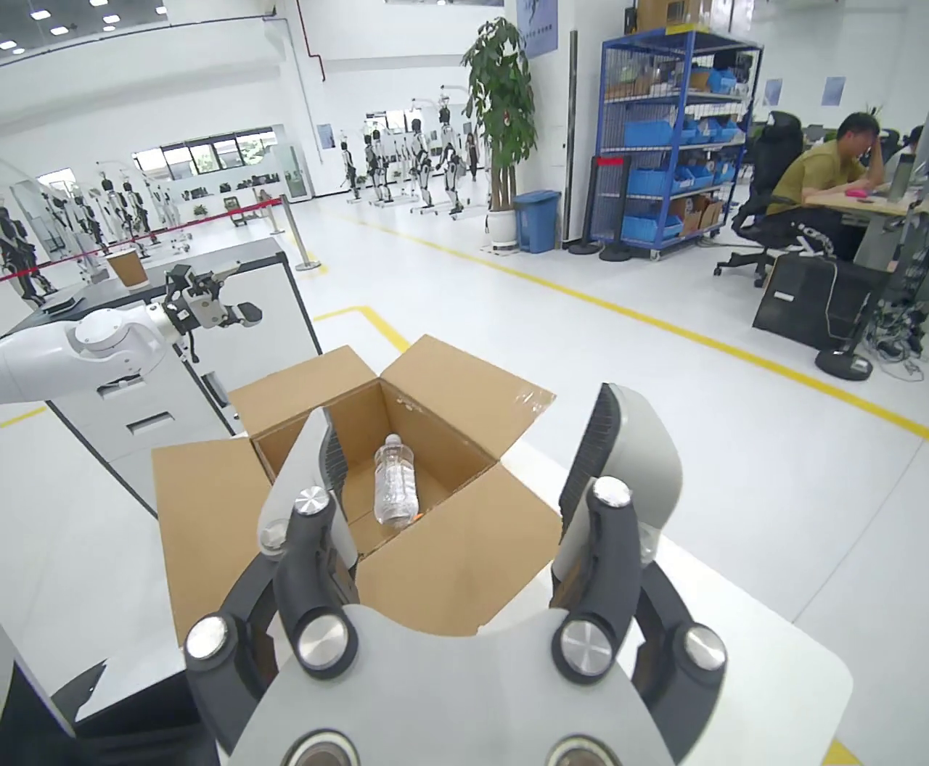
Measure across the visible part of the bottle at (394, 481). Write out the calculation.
Physical size ≈ 6.4 cm
Edge pixels: (374, 481), (415, 481)
Size in the image = 415 − 374 = 41 px
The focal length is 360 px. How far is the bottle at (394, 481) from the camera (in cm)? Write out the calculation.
Depth = focal length × physical size / size in the image = 360 × 6.4 / 41 = 56.2 cm
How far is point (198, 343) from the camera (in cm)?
92.5
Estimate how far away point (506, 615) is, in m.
0.432
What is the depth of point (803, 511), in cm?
117.1
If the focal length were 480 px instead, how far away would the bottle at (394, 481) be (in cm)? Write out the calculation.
Depth = focal length × physical size / size in the image = 480 × 6.4 / 41 = 74.9 cm
